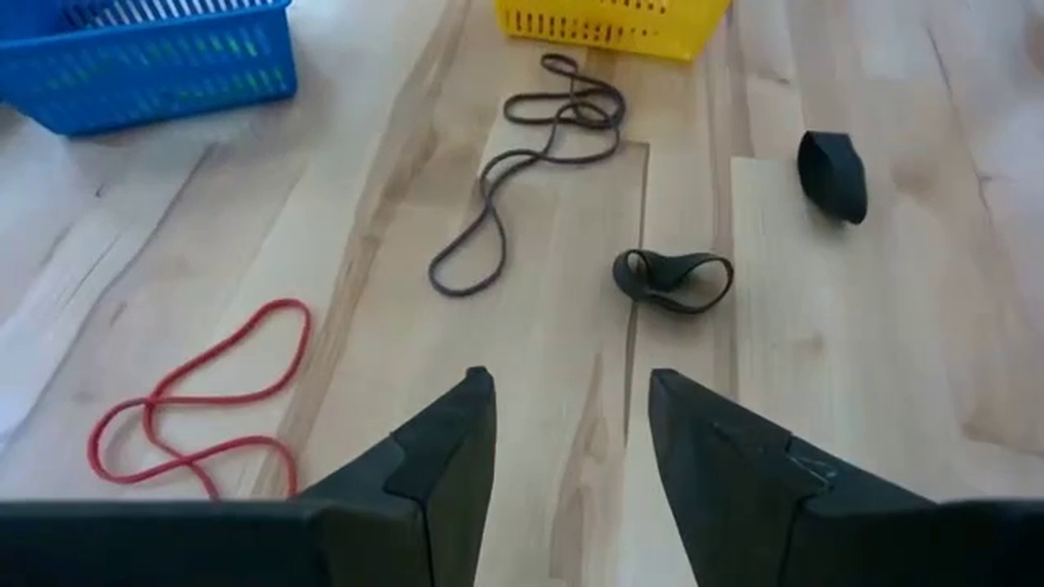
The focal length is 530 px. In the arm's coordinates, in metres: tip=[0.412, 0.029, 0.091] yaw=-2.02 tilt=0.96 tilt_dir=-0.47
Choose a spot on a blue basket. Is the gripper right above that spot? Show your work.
Blue basket: pixel (115, 64)
Going straight down, the gripper lands at: (548, 504)
Gap right in the image ≈ -0.206 m
Gap up in the image ≈ 0.186 m
Image right, in the arm's axes = (cos(yaw), sin(yaw)) = (cos(-2.02), sin(-2.02)) = (-0.434, -0.901)
Image up, in the arm's axes = (-sin(yaw), cos(yaw)) = (0.901, -0.434)
Move = gap right × image right + gap up × image up = -0.206 × (-0.434, -0.901) + 0.186 × (0.901, -0.434) = (0.257, 0.105) m
Goal = tip + move = (0.412, 0.029) + (0.257, 0.105) = (0.669, 0.134) m
Length of the move = √(0.257² + 0.105²) = 0.278 m
Lined up (within 0.02 m)? 0.278 ≥ 0.02, so no
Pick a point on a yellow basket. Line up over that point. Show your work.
Yellow basket: pixel (654, 26)
Going straight down, the gripper lands at: (548, 504)
Gap right in the image ≈ 0.065 m
Gap up in the image ≈ 0.259 m
Image right, in the arm's axes = (cos(yaw), sin(yaw)) = (cos(-2.02), sin(-2.02)) = (-0.434, -0.901)
Image up, in the arm's axes = (-sin(yaw), cos(yaw)) = (0.901, -0.434)
Move = gap right × image right + gap up × image up = 0.065 × (-0.434, -0.901) + 0.259 × (0.901, -0.434) = (0.205, -0.171) m
Goal = tip + move = (0.412, 0.029) + (0.205, -0.171) = (0.617, -0.142) m
Length of the move = √(0.205² + (-0.171)²) = 0.267 m
Lined up before moving (within 0.02 m)? 0.267 ≥ 0.02, so no
